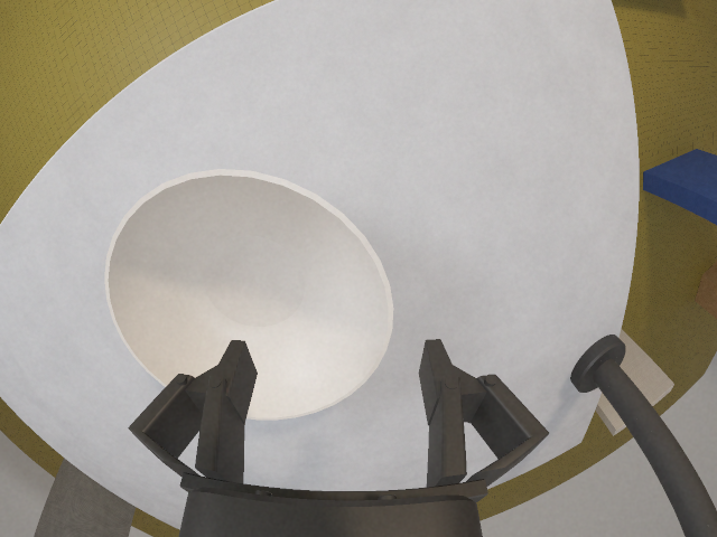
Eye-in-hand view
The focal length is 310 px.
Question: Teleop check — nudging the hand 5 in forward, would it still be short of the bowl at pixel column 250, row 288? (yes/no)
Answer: No.

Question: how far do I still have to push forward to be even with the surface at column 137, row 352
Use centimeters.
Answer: About 2.8 cm.

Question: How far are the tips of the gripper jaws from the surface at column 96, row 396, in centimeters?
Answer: About 35.8 cm.

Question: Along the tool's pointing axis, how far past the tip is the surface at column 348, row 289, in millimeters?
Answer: About 77 mm.

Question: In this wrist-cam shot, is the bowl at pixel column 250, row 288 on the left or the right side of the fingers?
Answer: Left.

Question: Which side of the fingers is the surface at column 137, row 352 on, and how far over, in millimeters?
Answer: Left by 143 mm.

